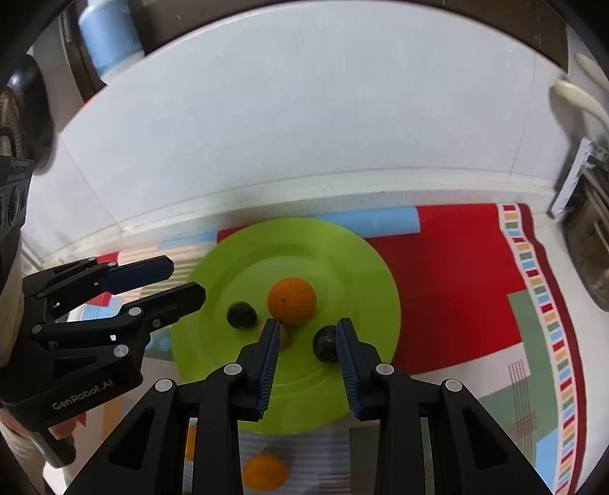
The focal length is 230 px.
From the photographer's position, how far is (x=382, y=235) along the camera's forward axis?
248 mm

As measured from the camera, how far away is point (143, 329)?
0.287 ft

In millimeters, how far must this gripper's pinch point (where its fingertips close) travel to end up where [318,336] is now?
51

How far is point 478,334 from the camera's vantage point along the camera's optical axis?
0.560 ft

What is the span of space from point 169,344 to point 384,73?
1.127 feet

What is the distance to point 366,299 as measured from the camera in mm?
199

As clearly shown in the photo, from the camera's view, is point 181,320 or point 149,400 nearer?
point 149,400

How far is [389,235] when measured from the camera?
0.811ft

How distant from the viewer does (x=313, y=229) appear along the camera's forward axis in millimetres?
252

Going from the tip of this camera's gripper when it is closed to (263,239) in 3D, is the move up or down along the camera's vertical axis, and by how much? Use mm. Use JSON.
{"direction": "up", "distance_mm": 62}

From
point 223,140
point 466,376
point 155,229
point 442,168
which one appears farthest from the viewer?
point 155,229

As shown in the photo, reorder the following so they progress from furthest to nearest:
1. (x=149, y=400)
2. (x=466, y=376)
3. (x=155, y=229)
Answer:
(x=155, y=229)
(x=466, y=376)
(x=149, y=400)

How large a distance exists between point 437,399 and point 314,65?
233mm

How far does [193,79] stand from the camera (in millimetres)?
145

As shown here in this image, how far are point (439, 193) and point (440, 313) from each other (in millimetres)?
140

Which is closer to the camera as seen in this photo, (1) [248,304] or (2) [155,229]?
(1) [248,304]

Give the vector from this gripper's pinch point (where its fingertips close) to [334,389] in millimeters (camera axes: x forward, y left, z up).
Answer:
(30, -19, -60)

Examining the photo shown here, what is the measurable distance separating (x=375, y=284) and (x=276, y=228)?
0.125 meters

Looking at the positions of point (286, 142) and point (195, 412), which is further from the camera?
point (286, 142)

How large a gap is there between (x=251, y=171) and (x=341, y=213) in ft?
0.369

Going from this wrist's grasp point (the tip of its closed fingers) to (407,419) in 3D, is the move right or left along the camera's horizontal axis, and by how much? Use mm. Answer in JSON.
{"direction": "right", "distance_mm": 27}

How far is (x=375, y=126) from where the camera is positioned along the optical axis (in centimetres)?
19.5

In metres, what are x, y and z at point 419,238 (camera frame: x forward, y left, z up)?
(0.238, -0.123, 0.026)

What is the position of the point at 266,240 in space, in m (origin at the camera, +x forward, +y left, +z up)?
(0.258, 0.047, 0.024)

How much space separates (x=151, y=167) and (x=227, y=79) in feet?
0.458

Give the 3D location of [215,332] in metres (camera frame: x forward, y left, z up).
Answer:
(0.211, 0.091, -0.069)

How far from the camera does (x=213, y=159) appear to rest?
0.220 metres
